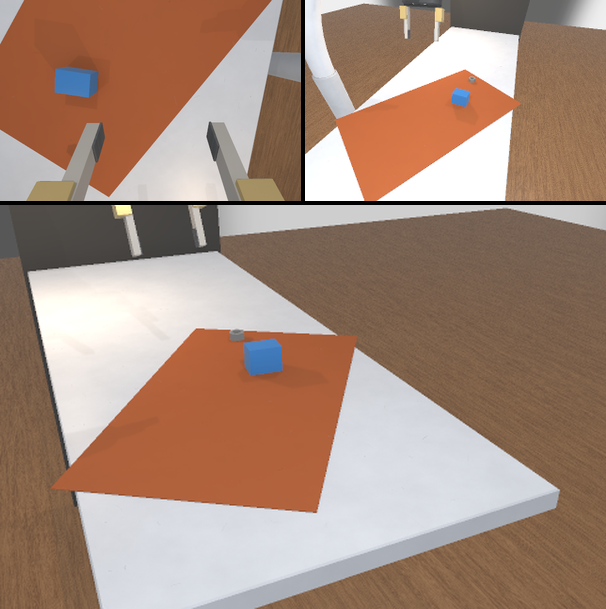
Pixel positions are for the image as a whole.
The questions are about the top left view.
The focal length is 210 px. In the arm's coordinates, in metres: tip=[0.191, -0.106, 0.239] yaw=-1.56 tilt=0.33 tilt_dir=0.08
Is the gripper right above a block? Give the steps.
Block: pixel (76, 81)
Going straight down, the gripper lands at: (158, 84)
Error right in the image ≈ -0.128 m
Error up in the image ≈ 0.012 m
Image right, in the arm's axes = (cos(yaw), sin(yaw)) = (cos(-1.56), sin(-1.56)) = (0.011, -1.000)
Image up, in the arm's axes = (-sin(yaw), cos(yaw)) = (1.000, 0.011)
Move = error right × image right + error up × image up = -0.128 × (0.011, -1.000) + 0.012 × (1.000, 0.011) = (0.011, 0.128) m
New position = tip + move = (0.191, -0.106) + (0.011, 0.128) = (0.202, 0.022) m
Distance to move = √(0.011² + 0.128²) = 0.128 m
Lined up (within 0.02 m)? 0.128 ≥ 0.02, so no
